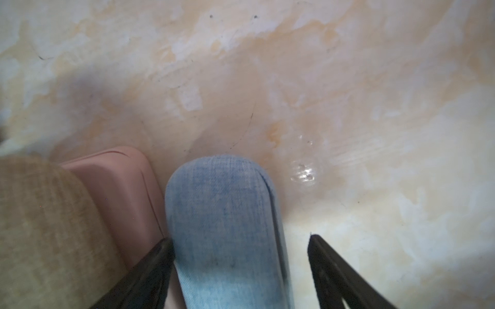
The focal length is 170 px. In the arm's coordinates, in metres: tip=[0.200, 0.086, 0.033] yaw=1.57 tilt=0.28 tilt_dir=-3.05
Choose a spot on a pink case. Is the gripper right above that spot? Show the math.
Pink case: at (120, 187)
Where the gripper would land: (243, 249)
Error right in the picture ≈ -0.063 m
Error up in the picture ≈ 0.034 m
Picture right, in the arm's axes = (cos(yaw), sin(yaw)) = (cos(1.57), sin(1.57)) = (0.001, 1.000)
Picture up, in the arm's axes = (-sin(yaw), cos(yaw)) = (-1.000, 0.001)
Move = error right × picture right + error up × picture up = -0.063 × (0.001, 1.000) + 0.034 × (-1.000, 0.001) = (-0.034, -0.063) m
New position = tip + move = (0.200, 0.086) + (-0.034, -0.063) = (0.166, 0.023) m
Length of the move = √((-0.034)² + (-0.063)²) = 0.072 m
Lined up (within 0.02 m)? 0.072 ≥ 0.02, so no
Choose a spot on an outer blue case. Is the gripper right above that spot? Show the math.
Outer blue case: at (222, 213)
Where the gripper would land: (243, 249)
Error right in the picture ≈ -0.011 m
Error up in the picture ≈ 0.022 m
Picture right, in the arm's axes = (cos(yaw), sin(yaw)) = (cos(1.57), sin(1.57)) = (0.001, 1.000)
Picture up, in the arm's axes = (-sin(yaw), cos(yaw)) = (-1.000, 0.001)
Move = error right × picture right + error up × picture up = -0.011 × (0.001, 1.000) + 0.022 × (-1.000, 0.001) = (-0.022, -0.011) m
New position = tip + move = (0.200, 0.086) + (-0.022, -0.011) = (0.178, 0.075) m
Length of the move = √((-0.022)² + (-0.011)²) = 0.025 m
Lined up (within 0.02 m)? 0.025 ≥ 0.02, so no
